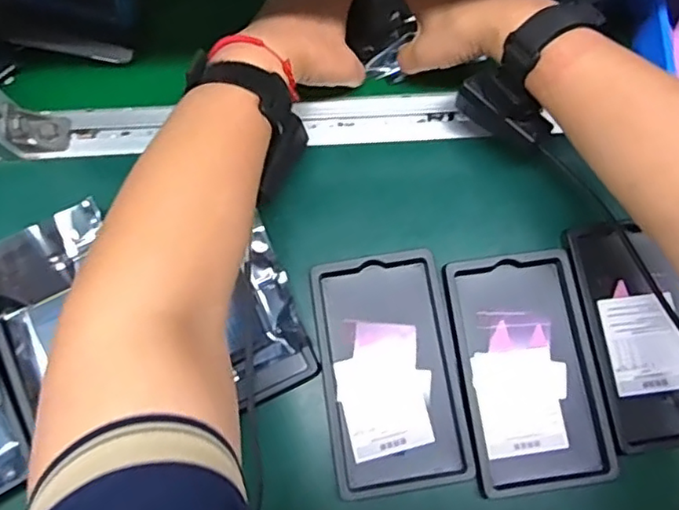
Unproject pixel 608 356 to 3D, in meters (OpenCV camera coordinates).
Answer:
(0.193, 0.072, 0.438)

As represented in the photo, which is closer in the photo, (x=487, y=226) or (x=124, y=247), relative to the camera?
(x=124, y=247)

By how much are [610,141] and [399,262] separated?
16.8 centimetres

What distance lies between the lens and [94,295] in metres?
0.28

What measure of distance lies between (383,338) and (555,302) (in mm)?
137

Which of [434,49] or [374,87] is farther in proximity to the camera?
[374,87]

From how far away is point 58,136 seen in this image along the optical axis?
0.50 m

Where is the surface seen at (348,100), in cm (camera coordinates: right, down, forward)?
(0.8, -13.0, 50.8)

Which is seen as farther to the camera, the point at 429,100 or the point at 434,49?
the point at 429,100

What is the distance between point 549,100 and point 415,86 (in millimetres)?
145

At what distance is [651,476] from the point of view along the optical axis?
17.66 inches

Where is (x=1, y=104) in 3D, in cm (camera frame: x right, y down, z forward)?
(-25.4, -11.3, 46.6)

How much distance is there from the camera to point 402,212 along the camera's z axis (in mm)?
487

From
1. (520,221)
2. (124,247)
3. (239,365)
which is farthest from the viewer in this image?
(520,221)

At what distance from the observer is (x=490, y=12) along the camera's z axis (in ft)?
1.34

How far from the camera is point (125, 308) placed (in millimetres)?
275

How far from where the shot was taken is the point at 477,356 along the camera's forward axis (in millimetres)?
441

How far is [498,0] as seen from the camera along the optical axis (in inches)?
16.27

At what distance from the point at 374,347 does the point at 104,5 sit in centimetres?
35.6

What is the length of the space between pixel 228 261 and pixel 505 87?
0.23 metres

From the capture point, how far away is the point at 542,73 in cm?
38.7

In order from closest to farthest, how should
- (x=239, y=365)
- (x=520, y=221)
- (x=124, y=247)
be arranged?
(x=124, y=247)
(x=239, y=365)
(x=520, y=221)

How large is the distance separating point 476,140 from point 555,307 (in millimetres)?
147
